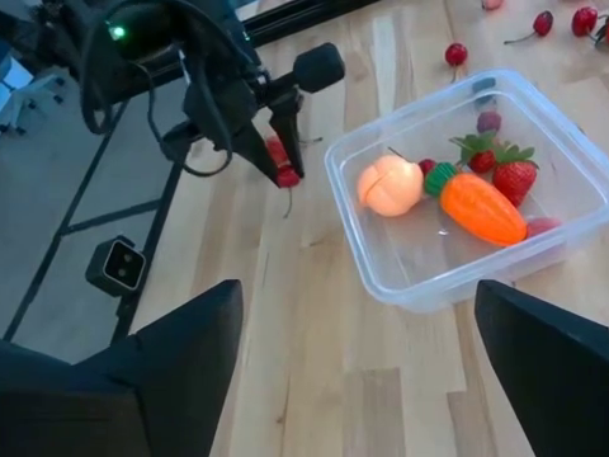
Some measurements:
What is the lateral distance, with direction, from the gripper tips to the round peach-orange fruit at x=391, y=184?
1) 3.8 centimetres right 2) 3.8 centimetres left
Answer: 1) 3.8 centimetres right
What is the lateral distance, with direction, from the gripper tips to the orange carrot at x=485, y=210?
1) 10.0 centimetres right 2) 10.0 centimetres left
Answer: 1) 10.0 centimetres right
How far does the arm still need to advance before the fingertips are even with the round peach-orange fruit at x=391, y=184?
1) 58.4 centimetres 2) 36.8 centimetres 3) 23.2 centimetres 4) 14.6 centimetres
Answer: 3) 23.2 centimetres
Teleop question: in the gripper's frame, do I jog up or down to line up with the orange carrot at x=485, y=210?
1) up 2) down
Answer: 2) down
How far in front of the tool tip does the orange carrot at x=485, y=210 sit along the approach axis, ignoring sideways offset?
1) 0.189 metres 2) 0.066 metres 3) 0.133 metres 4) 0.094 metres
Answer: 1) 0.189 metres
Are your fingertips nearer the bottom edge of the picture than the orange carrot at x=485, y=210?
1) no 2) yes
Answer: 2) yes
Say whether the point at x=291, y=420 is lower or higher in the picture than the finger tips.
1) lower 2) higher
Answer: 1) lower
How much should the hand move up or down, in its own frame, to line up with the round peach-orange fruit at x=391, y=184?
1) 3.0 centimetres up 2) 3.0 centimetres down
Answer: 2) 3.0 centimetres down
